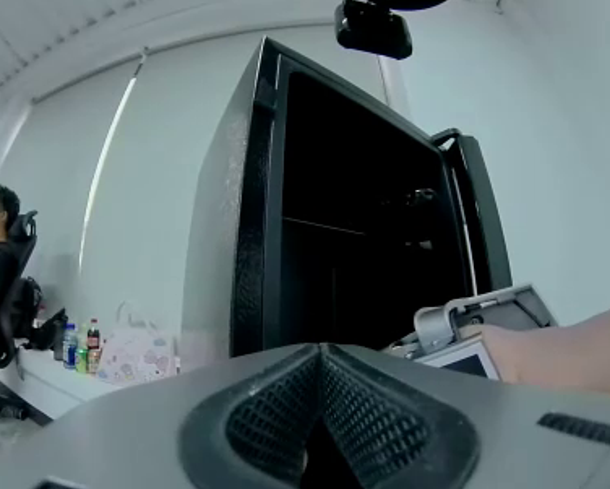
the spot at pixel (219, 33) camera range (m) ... 1.61
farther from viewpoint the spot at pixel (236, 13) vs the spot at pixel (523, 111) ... spot at pixel (236, 13)
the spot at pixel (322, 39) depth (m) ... 1.47
